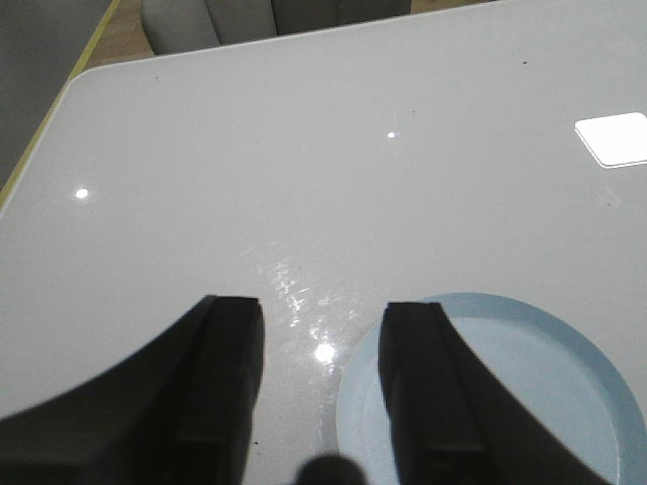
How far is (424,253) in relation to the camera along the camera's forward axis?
0.429 metres

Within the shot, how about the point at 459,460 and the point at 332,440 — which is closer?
the point at 459,460

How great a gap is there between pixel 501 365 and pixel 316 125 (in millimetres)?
342

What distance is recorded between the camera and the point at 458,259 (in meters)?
0.419

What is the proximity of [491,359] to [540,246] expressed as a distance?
118 millimetres

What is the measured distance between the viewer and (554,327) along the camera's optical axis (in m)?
0.355

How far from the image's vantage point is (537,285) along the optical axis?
39.2 cm

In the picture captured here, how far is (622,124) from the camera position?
51.2 centimetres

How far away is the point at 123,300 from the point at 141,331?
1.64 inches

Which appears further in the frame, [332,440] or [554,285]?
[554,285]

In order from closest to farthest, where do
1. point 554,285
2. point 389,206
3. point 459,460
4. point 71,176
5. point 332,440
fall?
1. point 459,460
2. point 332,440
3. point 554,285
4. point 389,206
5. point 71,176

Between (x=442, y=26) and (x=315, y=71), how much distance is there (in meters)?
0.197

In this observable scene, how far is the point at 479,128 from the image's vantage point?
0.538m

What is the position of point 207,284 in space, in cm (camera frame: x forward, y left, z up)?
(43.4, 10.2, -5.6)

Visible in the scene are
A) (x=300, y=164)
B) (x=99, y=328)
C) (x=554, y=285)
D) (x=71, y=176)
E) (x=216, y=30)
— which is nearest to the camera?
(x=554, y=285)

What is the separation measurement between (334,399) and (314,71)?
1.508ft

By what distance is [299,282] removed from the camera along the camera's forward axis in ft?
1.388

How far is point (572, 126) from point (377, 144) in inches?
7.94

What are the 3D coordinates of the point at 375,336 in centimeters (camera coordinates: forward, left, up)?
(37.6, -3.9, -8.8)

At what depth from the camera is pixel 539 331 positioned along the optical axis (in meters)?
0.363

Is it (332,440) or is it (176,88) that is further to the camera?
(176,88)

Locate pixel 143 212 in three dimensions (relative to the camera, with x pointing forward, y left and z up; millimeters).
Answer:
(514, 187, 8)

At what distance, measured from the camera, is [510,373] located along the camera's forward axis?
34.5cm
